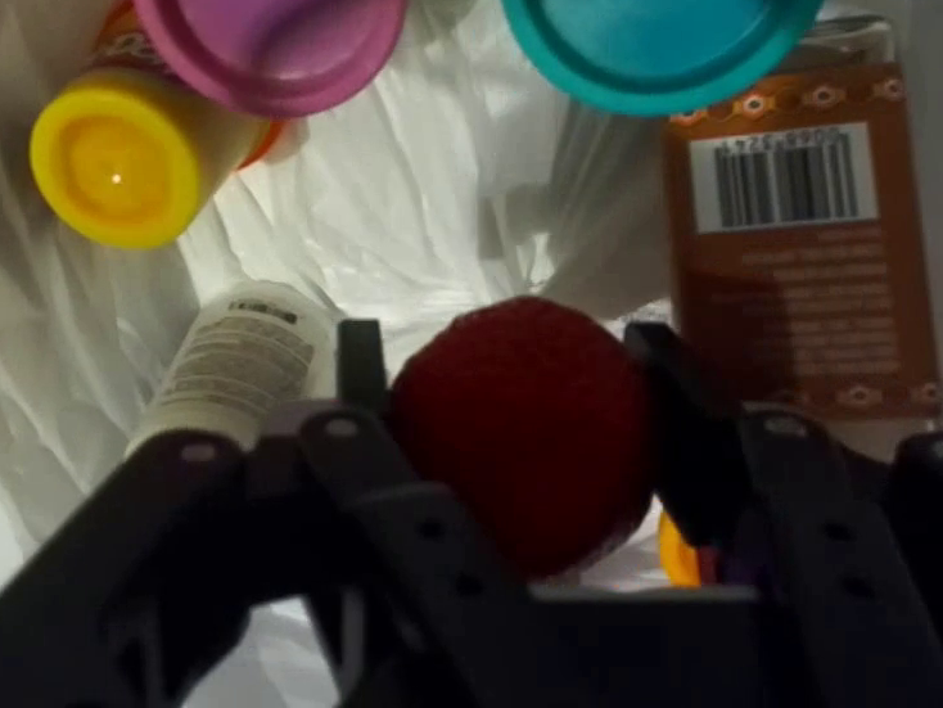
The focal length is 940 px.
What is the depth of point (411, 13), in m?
0.216
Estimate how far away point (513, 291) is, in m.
0.247
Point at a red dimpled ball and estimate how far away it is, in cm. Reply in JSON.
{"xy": [522, 407], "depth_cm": 14.0}
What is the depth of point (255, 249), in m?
0.267
